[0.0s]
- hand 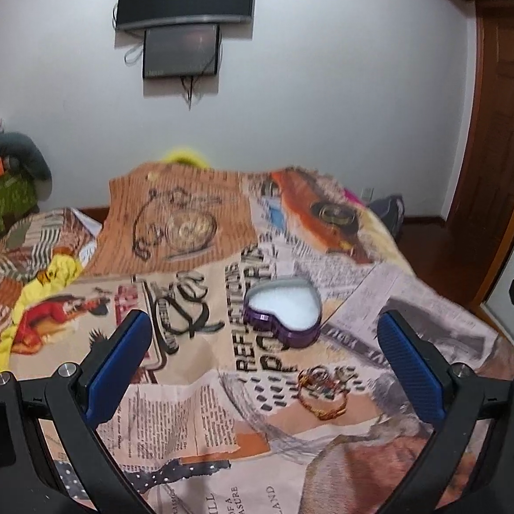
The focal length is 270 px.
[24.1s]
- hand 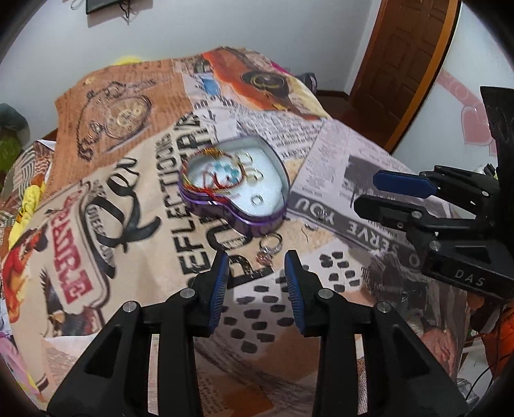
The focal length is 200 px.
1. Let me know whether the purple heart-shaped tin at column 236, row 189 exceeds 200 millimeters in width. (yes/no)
No
